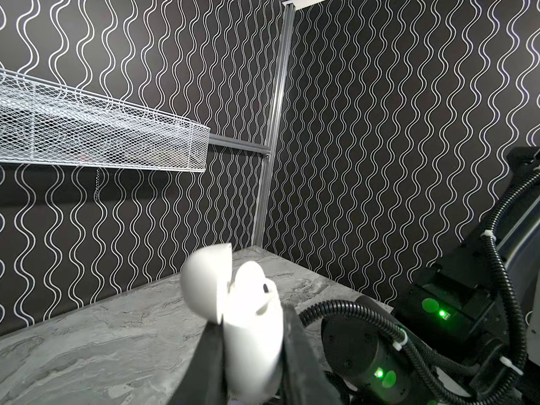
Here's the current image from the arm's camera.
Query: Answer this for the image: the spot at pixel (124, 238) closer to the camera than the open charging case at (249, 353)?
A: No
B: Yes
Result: A
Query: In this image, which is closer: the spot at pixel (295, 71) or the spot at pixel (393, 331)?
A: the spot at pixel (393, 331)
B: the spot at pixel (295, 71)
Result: A
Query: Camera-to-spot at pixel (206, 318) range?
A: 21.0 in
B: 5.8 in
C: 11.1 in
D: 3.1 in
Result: D
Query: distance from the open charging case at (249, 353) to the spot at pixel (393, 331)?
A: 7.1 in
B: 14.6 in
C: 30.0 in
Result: A
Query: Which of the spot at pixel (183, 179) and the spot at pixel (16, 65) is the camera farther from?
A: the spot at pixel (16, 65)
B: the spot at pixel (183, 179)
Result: B
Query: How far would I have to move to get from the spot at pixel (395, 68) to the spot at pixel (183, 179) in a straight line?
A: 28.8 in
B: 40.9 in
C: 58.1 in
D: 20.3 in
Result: A
